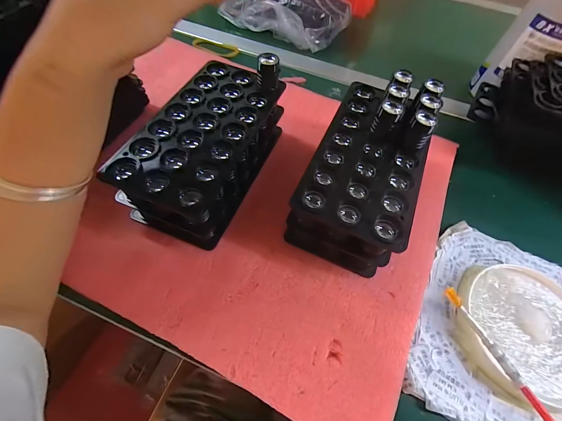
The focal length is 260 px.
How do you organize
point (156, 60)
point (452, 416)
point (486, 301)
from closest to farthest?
point (452, 416)
point (486, 301)
point (156, 60)

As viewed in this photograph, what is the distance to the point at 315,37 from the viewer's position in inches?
18.31

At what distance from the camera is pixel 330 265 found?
0.27m

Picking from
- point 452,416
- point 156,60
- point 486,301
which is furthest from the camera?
point 156,60

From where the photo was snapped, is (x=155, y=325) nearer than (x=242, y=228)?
Yes

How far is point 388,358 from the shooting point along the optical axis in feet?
0.76

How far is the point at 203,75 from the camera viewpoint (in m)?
0.30

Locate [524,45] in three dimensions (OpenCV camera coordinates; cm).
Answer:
(33.8, -22.8, 36.7)

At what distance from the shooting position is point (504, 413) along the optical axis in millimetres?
222

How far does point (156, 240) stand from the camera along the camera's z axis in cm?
26.3

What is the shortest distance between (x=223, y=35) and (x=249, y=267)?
0.44m

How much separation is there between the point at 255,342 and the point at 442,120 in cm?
42.4

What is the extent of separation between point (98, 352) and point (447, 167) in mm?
946

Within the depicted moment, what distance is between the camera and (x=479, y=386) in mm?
229

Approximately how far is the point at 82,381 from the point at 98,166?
798 millimetres

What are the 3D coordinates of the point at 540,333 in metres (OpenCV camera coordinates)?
(0.239, 0.114, 0.244)

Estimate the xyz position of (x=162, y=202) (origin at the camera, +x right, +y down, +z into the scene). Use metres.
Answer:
(-0.100, -0.007, 0.224)

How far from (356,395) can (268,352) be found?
7.9 centimetres

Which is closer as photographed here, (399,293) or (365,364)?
(365,364)

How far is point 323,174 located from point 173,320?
0.19 metres

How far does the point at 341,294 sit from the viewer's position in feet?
0.84

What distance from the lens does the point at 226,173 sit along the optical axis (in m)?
0.25

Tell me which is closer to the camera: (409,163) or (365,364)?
(365,364)
